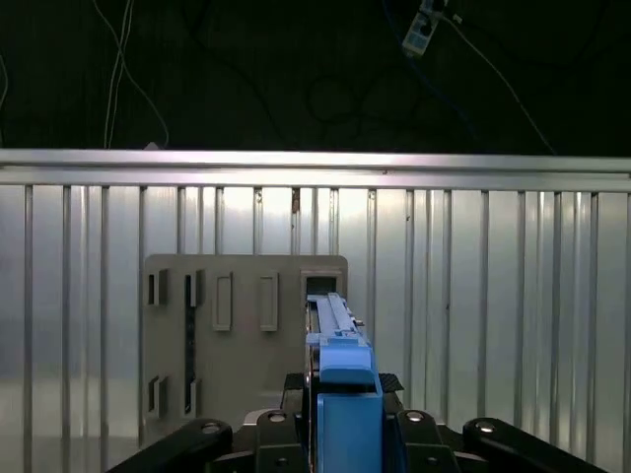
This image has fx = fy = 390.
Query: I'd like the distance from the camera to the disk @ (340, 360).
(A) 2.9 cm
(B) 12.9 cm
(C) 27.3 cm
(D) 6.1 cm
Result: (B)
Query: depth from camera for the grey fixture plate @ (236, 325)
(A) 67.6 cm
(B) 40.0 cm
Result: (B)
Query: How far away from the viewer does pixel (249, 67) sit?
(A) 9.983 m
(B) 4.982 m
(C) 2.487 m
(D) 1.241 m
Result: (D)
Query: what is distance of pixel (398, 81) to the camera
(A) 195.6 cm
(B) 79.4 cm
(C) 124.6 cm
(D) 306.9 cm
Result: (C)
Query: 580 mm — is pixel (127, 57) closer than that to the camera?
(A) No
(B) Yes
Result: (A)
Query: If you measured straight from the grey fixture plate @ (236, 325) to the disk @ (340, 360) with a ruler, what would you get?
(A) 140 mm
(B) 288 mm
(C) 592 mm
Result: (B)
